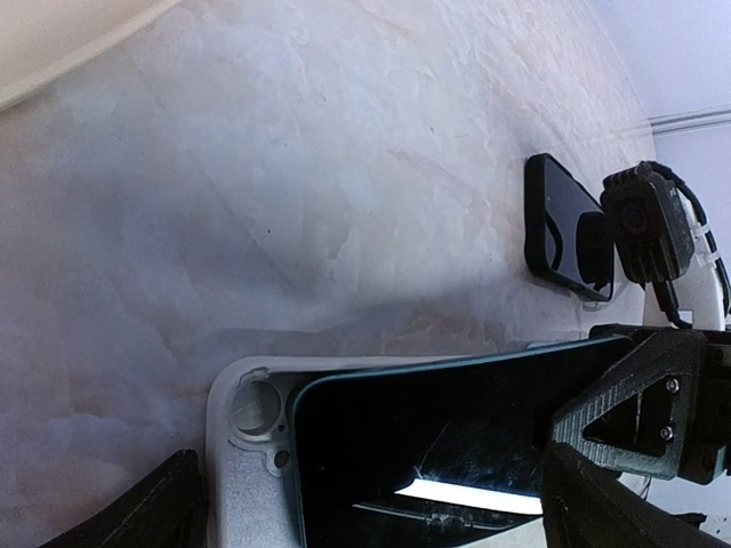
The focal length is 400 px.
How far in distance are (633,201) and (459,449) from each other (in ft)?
0.426

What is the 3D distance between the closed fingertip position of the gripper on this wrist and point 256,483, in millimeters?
39

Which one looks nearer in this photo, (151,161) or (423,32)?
(151,161)

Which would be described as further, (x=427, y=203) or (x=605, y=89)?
(x=605, y=89)

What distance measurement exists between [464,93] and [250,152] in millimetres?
125

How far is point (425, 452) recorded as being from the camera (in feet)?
0.377

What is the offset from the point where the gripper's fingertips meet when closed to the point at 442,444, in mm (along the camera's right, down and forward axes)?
(22, 2, 23)

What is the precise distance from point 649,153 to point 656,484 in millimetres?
637

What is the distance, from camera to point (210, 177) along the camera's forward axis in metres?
0.104

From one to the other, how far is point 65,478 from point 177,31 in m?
0.128

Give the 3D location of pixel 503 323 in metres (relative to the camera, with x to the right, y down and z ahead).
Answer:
(0.069, 0.025, 0.197)

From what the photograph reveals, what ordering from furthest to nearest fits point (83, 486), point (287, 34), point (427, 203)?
point (427, 203) → point (287, 34) → point (83, 486)

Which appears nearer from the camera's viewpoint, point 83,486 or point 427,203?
point 83,486

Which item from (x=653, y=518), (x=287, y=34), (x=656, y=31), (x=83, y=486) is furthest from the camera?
(x=656, y=31)

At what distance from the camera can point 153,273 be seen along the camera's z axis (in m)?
0.094

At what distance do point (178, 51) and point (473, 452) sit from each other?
0.505 ft

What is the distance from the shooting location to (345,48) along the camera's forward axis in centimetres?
13.7

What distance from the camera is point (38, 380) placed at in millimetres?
72

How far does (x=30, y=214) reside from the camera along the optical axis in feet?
0.237

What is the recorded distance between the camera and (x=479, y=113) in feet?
0.633

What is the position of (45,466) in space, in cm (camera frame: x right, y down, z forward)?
(-8.0, 4.8, 7.0)

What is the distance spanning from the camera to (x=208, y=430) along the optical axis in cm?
10.0

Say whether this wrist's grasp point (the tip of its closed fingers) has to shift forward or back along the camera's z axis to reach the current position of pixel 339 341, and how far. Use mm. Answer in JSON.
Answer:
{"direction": "forward", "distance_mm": 37}

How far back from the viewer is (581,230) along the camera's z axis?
0.253 m

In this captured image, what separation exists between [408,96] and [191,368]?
133 millimetres

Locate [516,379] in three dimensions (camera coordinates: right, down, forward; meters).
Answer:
(0.051, 0.035, 0.127)

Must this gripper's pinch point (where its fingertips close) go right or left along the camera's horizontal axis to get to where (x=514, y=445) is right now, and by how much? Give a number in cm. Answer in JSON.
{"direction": "right", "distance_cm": 5.0}
